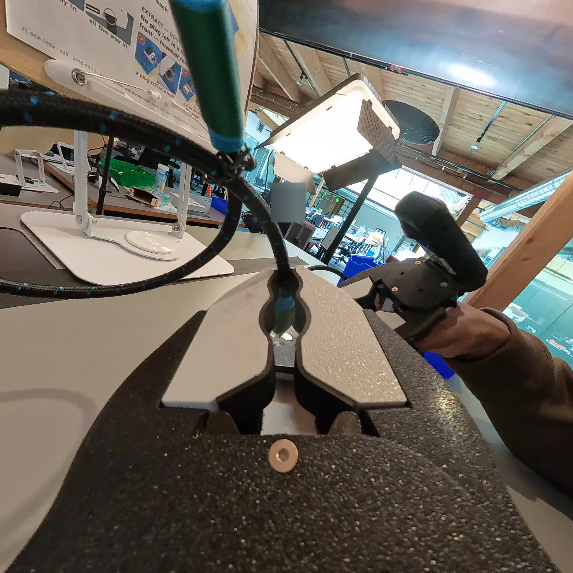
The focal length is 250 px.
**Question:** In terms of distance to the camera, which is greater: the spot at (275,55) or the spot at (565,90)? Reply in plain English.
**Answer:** I'd go with the spot at (275,55).

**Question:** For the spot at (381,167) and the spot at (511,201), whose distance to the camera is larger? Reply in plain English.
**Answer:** The spot at (511,201) is the more distant one.

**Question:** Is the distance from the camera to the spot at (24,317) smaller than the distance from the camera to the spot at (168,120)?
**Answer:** yes

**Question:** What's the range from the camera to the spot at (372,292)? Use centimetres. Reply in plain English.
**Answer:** It's about 26.8 cm away.

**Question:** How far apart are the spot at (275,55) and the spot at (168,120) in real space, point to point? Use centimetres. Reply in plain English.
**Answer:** Roughly 650.1 cm in a straight line.

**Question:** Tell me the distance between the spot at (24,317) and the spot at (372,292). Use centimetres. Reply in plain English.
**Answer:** Best guess: 29.7 cm.

